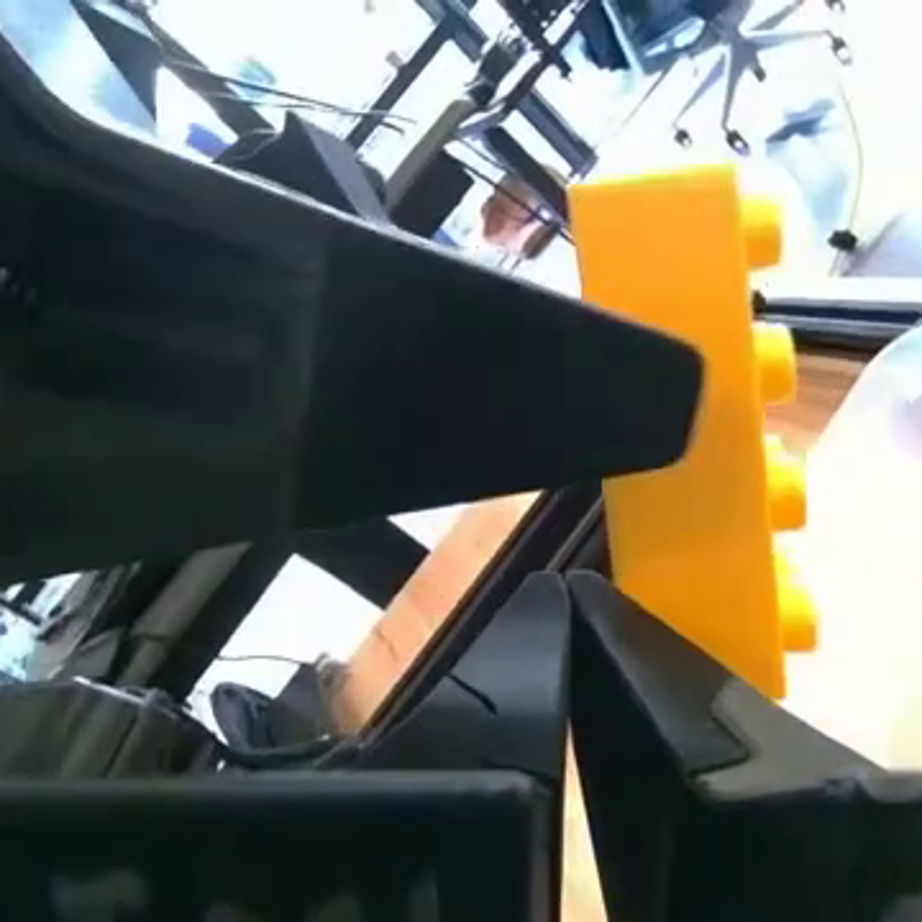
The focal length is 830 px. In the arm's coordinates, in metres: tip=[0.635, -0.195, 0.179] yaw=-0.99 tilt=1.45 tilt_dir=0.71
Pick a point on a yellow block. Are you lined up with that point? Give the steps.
Yellow block: at (674, 239)
Spot straight below the gripper: right of the image
Offset right in the image ≈ 0.039 m (measured in the arm's xy plane; from this camera angle, the point appears left of the landing spot)
Offset up in the image ≈ 0.010 m
Image right, in the arm's axes = (cos(yaw), sin(yaw)) = (cos(-0.99), sin(-0.99)) = (0.549, -0.836)
Image up, in the arm's axes = (-sin(yaw), cos(yaw)) = (0.836, 0.549)
Move = offset right × image right + offset up × image up = 0.039 × (0.549, -0.836) + 0.010 × (0.836, 0.549) = (0.030, -0.027) m
Target = tip + move = (0.635, -0.195) + (0.030, -0.027) = (0.665, -0.222) m
Distance to move = √(0.030² + (-0.027)²) = 0.040 m
Lined up (within 0.02 m)? 0.040 ≥ 0.02, so no
